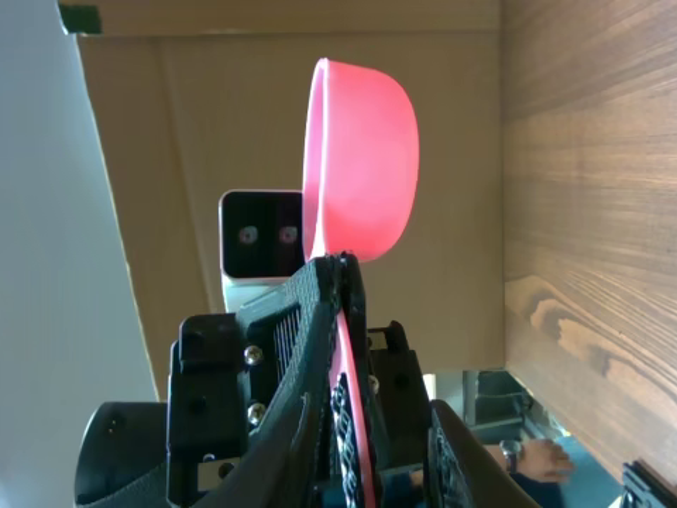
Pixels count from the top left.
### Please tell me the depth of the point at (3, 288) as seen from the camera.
2195 mm

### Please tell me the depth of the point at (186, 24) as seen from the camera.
802 mm

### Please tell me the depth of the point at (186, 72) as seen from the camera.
824 mm

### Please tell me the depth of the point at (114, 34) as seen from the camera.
802 mm

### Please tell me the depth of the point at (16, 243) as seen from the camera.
2161 mm

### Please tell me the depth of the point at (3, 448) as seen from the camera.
2352 mm

